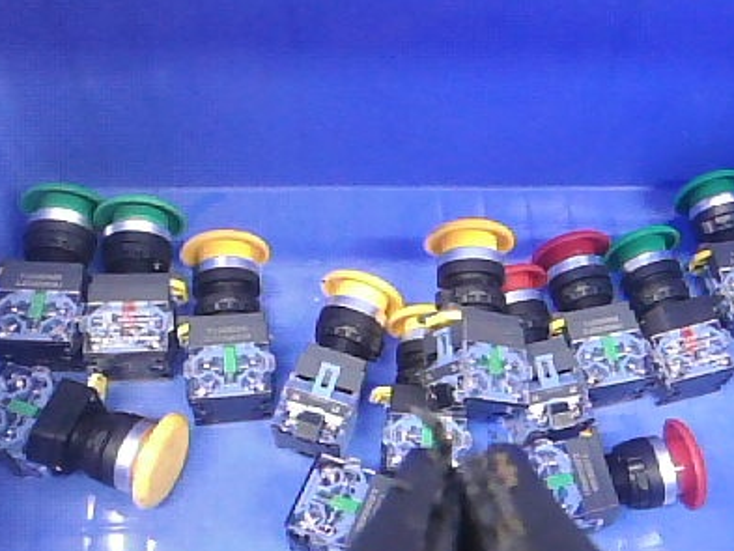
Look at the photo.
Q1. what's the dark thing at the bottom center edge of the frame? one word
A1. Gripper

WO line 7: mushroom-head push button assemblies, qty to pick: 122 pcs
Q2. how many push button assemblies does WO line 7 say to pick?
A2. WO line 7 says to pick 122 pcs.

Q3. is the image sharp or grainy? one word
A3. Grainy

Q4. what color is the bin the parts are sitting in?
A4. The bin is blue.

Q5. What's the spatial distance between the yellow mushroom button at pixel (473, 241) and the surface at (527, 310)? No need to be exact.
A5. 43 mm

